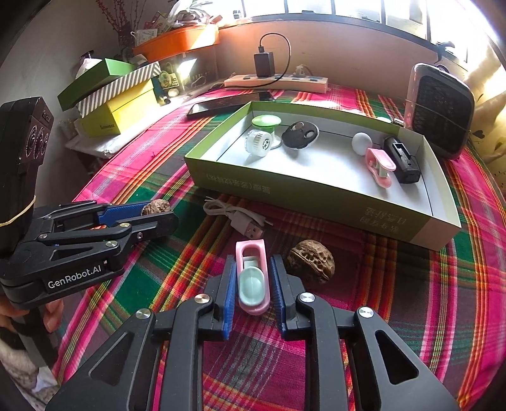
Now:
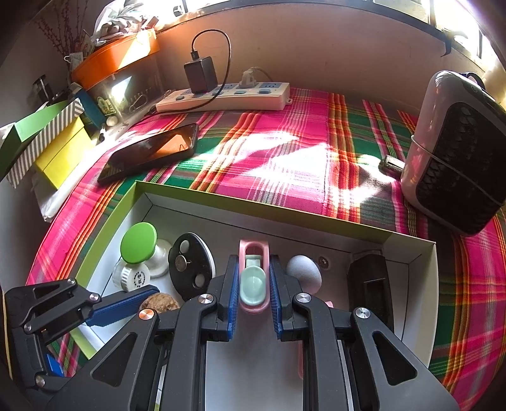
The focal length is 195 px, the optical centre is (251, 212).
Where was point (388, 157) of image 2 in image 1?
[395, 119]
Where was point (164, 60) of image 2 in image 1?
[221, 52]
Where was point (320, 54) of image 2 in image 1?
[348, 61]
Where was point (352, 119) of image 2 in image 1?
[371, 102]
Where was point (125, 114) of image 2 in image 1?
[187, 88]
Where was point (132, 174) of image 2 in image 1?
[223, 112]
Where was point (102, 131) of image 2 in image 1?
[166, 97]
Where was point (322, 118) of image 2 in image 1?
[352, 100]
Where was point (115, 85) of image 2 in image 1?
[182, 62]
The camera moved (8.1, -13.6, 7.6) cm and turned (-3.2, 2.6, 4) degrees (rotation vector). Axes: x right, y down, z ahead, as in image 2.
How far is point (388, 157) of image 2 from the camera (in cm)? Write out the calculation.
Same point in image 1: (395, 119)
Lens distortion: too large to triangulate
Depth by eye ≈ 17.1 cm
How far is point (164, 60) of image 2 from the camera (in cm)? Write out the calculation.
Same point in image 1: (221, 52)
Lens distortion: too large to triangulate
Depth by eye ≈ 37.4 cm
